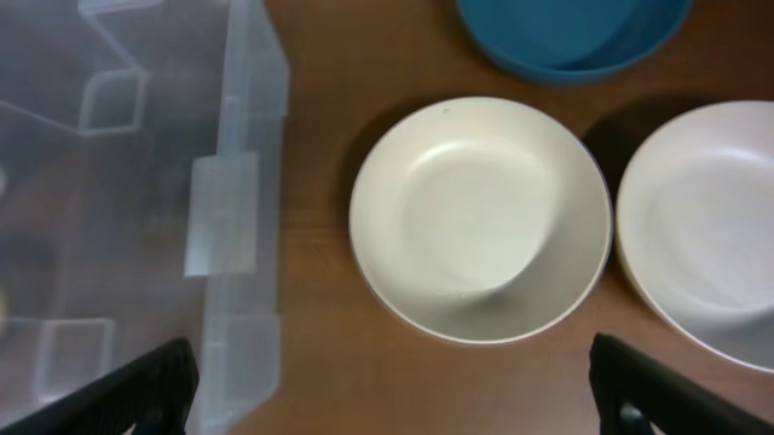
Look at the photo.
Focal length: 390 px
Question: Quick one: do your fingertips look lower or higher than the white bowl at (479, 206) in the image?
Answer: lower

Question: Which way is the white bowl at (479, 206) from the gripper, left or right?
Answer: right

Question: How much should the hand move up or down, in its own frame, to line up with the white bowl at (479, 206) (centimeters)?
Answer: 7.1 down

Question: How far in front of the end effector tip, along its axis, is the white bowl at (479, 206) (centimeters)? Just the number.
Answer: 26.3

